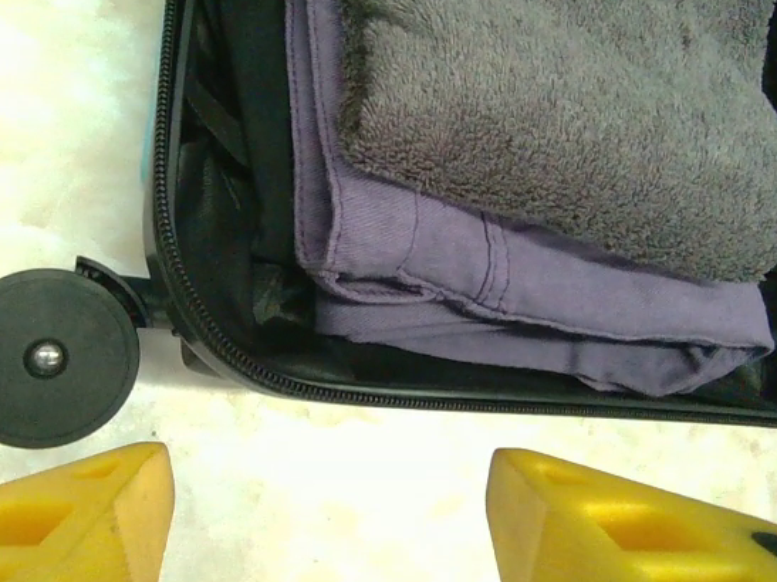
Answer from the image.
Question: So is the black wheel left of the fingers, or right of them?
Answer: Left

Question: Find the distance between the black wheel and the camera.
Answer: About 17.6cm

